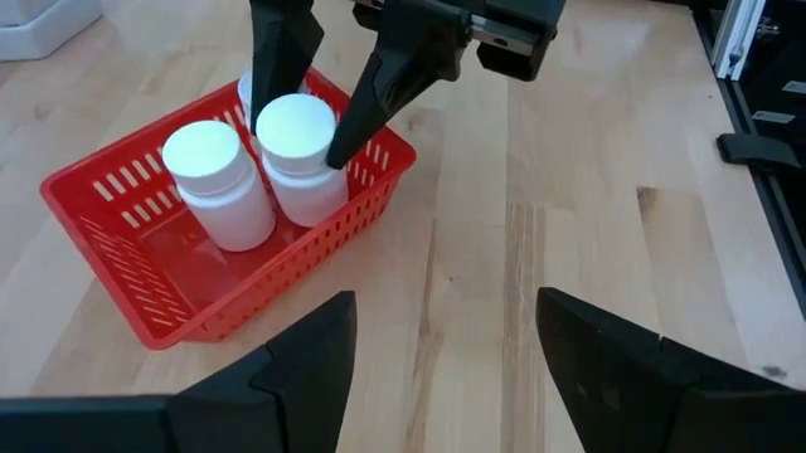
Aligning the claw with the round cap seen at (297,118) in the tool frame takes 6.0 centimeters left and 4.0 centimeters up.
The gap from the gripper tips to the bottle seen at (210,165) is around 13.5 centimeters.
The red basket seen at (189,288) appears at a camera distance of 22.9 centimeters.
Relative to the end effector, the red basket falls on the left.
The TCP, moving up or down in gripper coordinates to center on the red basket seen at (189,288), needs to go 5.3 centimeters down.
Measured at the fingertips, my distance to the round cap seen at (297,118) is 11.9 centimeters.
